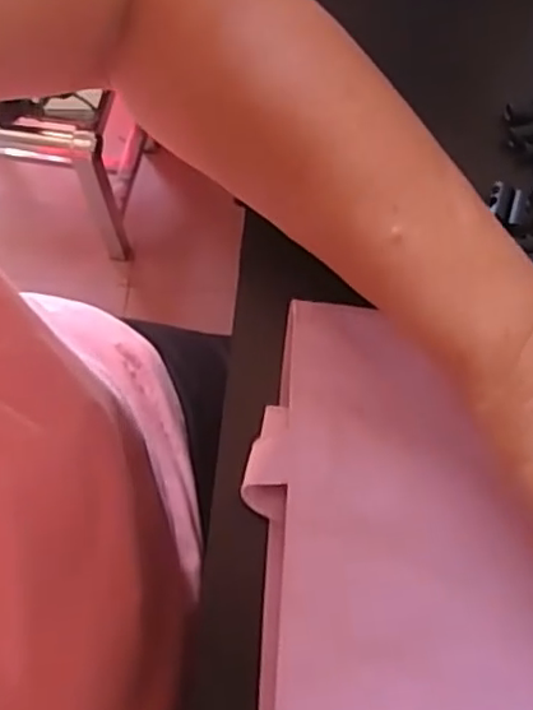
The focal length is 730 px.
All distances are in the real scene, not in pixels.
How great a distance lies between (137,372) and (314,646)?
25.2 cm

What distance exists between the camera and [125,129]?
1.12 m

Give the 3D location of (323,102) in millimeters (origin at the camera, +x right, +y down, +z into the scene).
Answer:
(19, -86, 233)

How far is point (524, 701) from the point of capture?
0.26 metres

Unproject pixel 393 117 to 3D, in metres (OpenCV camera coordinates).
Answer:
(0.044, -0.083, 0.238)

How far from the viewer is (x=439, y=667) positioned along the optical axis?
0.844ft

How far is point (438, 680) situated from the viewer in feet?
0.84

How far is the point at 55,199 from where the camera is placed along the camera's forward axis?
109.0 centimetres

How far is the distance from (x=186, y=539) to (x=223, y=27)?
28.7 cm

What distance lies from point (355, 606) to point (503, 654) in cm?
4.8

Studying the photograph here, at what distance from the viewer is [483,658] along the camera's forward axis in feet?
0.85

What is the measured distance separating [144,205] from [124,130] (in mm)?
125

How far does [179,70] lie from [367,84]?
0.228 feet

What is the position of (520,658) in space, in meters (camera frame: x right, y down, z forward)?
(0.080, 0.089, 0.258)

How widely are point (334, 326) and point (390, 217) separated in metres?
0.08

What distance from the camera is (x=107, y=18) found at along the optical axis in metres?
0.24

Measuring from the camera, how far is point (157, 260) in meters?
1.13

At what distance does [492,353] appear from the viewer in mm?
213
